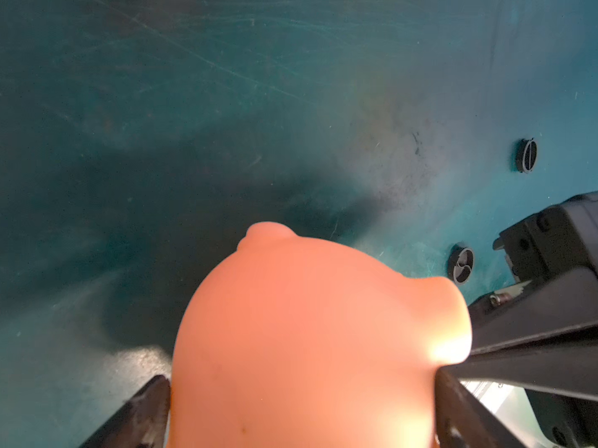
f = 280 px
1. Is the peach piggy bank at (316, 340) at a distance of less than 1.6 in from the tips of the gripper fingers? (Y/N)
Y
